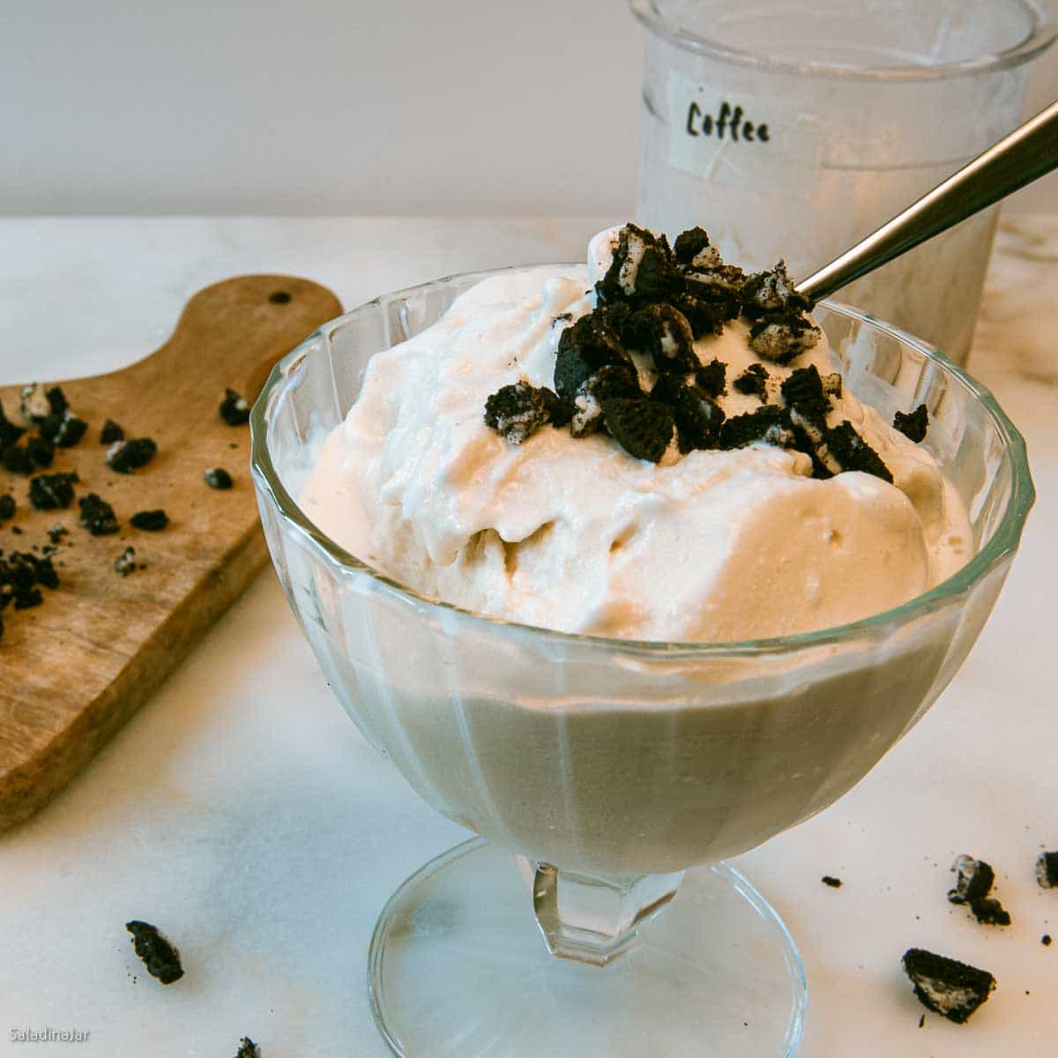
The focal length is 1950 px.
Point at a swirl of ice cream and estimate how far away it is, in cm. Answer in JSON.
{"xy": [617, 499], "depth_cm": 23.4}
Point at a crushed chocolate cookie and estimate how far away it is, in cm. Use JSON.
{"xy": [585, 353], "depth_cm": 24.4}
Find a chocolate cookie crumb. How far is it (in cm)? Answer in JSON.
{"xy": [947, 984], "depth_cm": 27.8}
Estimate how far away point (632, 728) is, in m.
0.22
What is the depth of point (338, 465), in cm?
26.5
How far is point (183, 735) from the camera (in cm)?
32.7
